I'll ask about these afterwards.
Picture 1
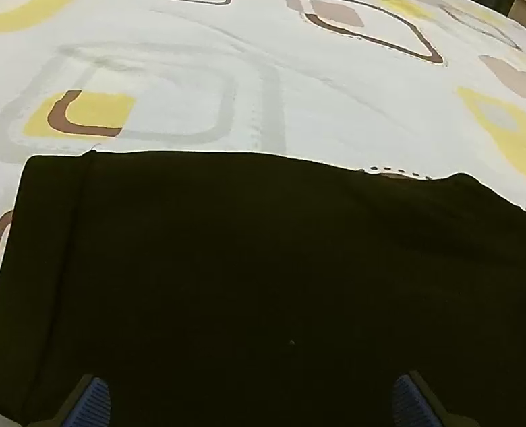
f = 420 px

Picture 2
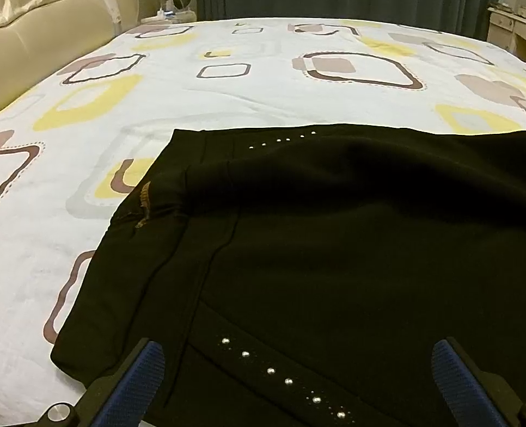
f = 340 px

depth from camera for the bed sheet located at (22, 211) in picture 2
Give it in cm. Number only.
33.3

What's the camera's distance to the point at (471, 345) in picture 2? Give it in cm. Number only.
17.6

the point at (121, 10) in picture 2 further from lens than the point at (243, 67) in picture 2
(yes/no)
yes

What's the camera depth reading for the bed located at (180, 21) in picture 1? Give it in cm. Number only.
49.3

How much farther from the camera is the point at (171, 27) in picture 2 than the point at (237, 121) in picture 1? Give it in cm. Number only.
101.6

